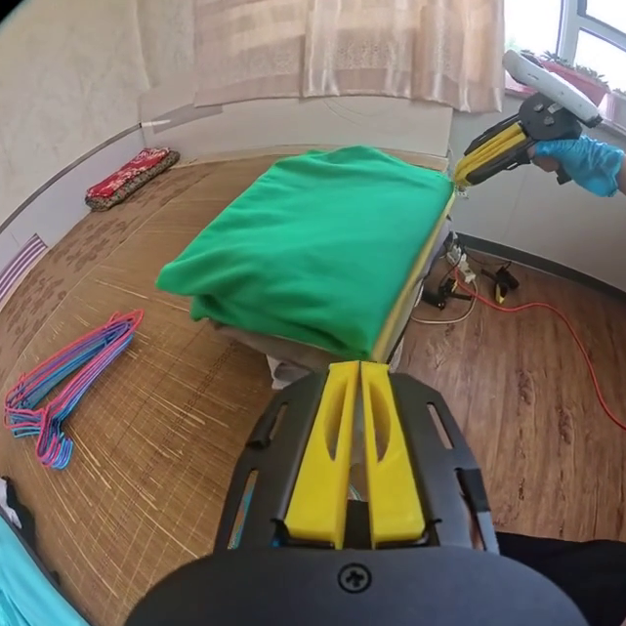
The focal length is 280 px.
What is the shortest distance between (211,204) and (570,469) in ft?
5.205

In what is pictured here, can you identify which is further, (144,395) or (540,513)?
(540,513)

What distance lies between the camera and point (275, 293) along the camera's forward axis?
0.221 meters

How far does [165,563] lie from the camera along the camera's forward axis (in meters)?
0.237

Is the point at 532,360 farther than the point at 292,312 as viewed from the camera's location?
Yes

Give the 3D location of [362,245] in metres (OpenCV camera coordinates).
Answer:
(0.042, -0.060, 0.238)

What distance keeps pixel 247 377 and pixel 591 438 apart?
1.209m

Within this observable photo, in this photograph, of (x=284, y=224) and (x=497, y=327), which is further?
(x=497, y=327)

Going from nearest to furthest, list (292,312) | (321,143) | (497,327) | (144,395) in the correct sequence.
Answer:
1. (292,312)
2. (144,395)
3. (497,327)
4. (321,143)

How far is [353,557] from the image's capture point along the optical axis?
41 millimetres

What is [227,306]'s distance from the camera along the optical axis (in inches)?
11.32

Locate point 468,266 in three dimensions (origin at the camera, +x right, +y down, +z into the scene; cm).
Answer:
(76.5, -26.2, 124.8)

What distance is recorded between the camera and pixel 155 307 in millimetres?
596

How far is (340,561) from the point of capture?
0.134 ft

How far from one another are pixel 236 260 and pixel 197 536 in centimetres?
32.8

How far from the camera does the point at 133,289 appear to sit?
678 mm

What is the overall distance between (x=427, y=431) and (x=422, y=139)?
127.5 centimetres

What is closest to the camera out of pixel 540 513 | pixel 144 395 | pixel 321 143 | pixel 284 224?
pixel 284 224

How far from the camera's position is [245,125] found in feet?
4.271

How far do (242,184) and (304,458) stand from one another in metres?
1.115

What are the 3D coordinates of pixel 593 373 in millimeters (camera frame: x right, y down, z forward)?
(1215, 212, 776)

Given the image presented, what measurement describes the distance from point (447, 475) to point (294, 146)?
4.785ft

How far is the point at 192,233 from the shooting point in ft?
2.636
